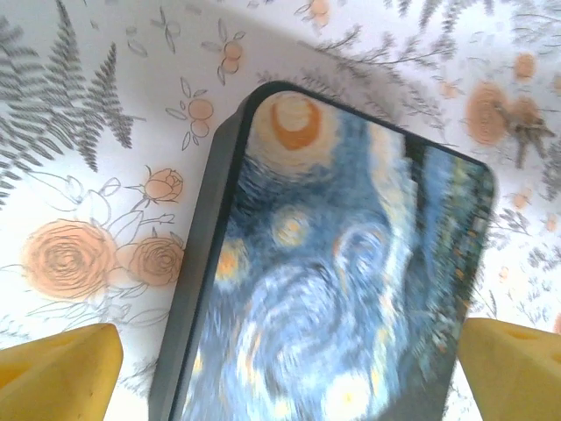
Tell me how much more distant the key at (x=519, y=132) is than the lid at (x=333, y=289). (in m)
0.14 m
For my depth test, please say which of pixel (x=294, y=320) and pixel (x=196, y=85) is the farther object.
Pixel (x=196, y=85)
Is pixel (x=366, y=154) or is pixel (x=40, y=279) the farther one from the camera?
Pixel (x=40, y=279)
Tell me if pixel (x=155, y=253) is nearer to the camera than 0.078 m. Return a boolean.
False
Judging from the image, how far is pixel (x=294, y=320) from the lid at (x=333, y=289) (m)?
0.02 m
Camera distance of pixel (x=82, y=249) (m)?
0.17 m
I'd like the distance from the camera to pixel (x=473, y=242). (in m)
0.16 m
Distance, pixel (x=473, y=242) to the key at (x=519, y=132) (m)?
0.17 m
